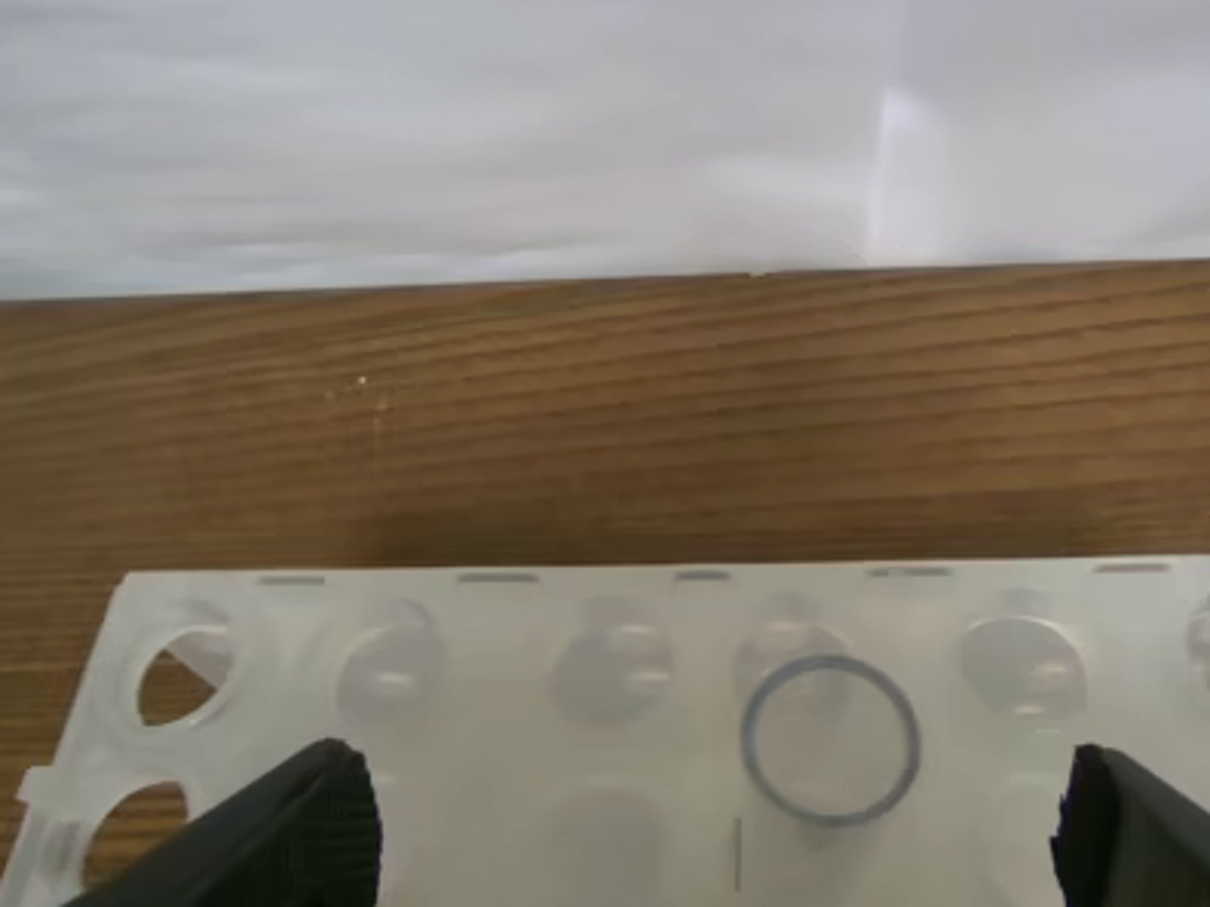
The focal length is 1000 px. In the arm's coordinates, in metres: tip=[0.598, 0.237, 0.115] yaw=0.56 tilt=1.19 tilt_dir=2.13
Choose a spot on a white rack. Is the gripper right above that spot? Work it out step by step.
White rack: pixel (660, 859)
Spot straight below the gripper: (741, 880)
Offset right in the image ≈ -0.011 m
Offset up in the image ≈ 0.002 m
Image right, in the arm's axes = (cos(yaw), sin(yaw)) = (cos(0.56), sin(0.56)) = (0.847, 0.531)
Image up, in the arm's axes = (-sin(yaw), cos(yaw)) = (-0.531, 0.847)
Move = offset right * image right + offset up * image up = -0.011 * (0.847, 0.531) + 0.002 * (-0.531, 0.847) = (-0.010, -0.004) m
Goal = tip + move = (0.598, 0.237) + (-0.010, -0.004) = (0.588, 0.233) m
Distance to move = sqrt((-0.010)^2 + (-0.004)^2) = 0.011 m
Lined up (within 0.02 m)? 0.011 < 0.02, so yes
